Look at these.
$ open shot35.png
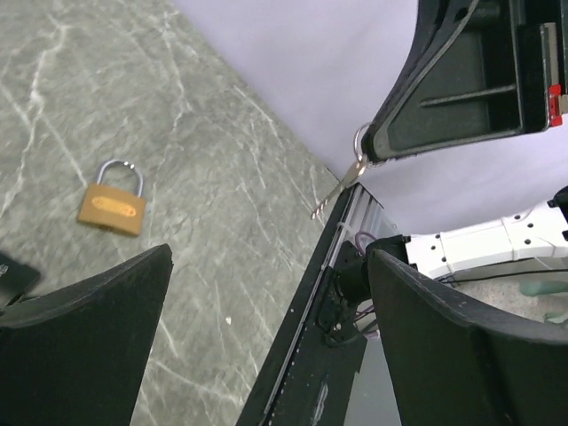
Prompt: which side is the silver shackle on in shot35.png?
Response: Left

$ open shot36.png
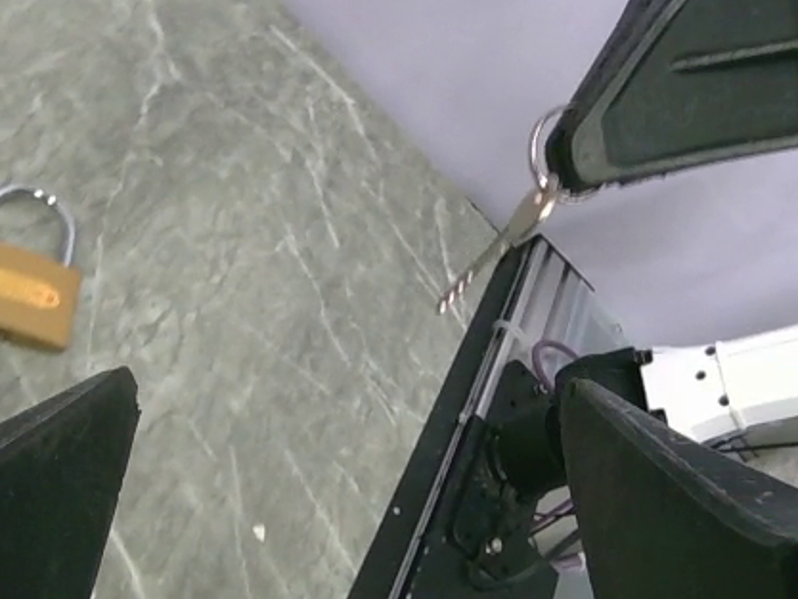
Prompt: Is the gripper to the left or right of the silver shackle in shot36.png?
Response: Right

